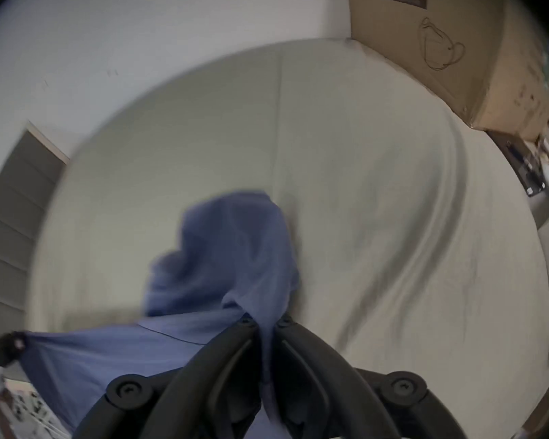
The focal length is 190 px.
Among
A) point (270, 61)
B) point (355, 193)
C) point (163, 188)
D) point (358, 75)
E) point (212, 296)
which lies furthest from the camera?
point (270, 61)

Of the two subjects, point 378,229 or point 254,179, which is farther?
point 254,179

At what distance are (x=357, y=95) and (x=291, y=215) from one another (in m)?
0.26

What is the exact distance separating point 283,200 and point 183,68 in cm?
72.8

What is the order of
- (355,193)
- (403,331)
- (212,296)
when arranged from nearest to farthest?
(403,331) < (212,296) < (355,193)

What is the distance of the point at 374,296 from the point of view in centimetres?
14.3

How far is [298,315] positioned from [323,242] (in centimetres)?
6.8

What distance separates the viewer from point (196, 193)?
0.23 metres

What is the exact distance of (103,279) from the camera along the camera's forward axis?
0.20m

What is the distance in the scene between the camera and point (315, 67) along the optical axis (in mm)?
345

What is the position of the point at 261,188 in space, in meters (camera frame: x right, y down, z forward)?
(-0.014, -0.034, 0.211)

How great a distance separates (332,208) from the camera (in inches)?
7.31

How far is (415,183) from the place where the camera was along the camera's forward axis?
18.1cm

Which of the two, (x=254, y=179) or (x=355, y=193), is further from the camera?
(x=254, y=179)

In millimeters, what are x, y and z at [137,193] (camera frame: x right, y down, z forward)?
(-217, -44, 256)

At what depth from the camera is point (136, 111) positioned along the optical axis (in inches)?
17.91

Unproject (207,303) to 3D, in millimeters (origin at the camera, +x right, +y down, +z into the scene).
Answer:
(-65, 81, 169)

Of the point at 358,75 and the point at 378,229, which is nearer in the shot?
the point at 378,229

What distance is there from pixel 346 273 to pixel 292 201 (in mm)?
89

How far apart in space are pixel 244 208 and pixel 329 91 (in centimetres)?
26.5

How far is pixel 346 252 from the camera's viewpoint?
165 millimetres

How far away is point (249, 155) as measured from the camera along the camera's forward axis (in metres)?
0.24

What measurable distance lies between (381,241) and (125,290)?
0.30 metres
